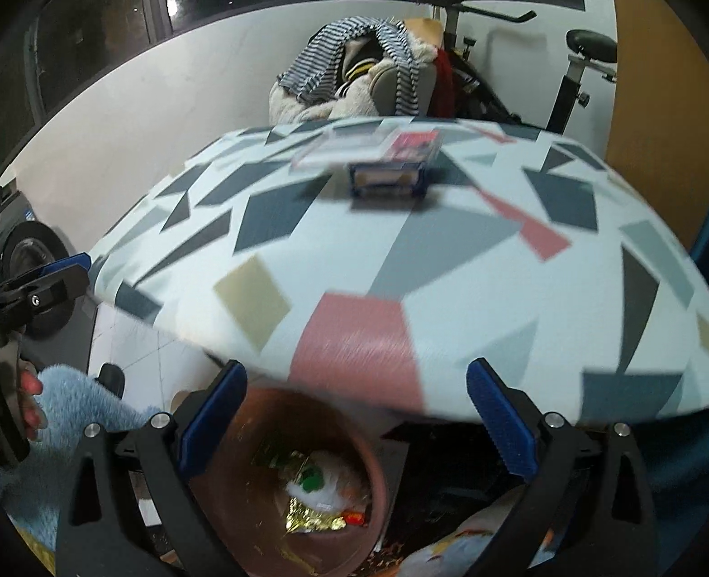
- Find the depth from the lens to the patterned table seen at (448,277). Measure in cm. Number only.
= 19.1
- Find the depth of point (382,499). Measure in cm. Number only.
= 21.4
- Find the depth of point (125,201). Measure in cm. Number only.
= 89.2
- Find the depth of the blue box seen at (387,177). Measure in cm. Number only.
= 25.7
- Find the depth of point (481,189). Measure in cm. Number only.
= 26.8
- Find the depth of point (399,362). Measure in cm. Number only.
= 15.6
